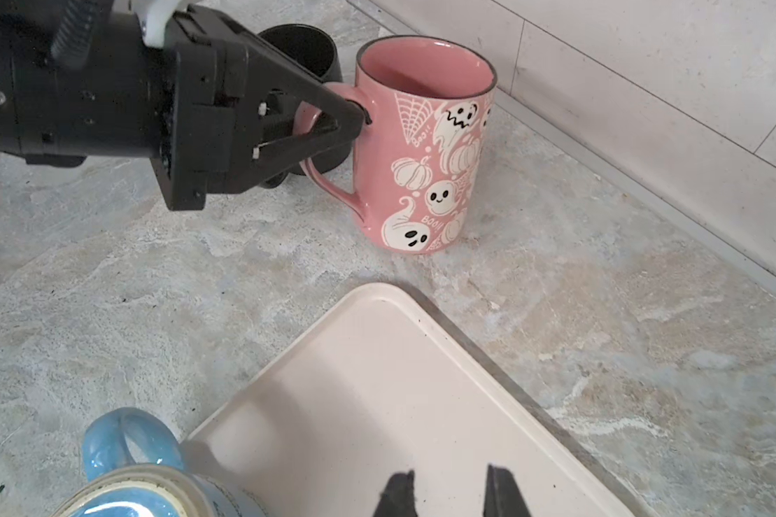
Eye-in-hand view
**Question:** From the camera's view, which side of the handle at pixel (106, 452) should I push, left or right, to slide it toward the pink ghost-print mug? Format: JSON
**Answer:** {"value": "left"}

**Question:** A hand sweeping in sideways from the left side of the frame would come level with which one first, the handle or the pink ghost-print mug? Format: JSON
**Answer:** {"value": "the handle"}

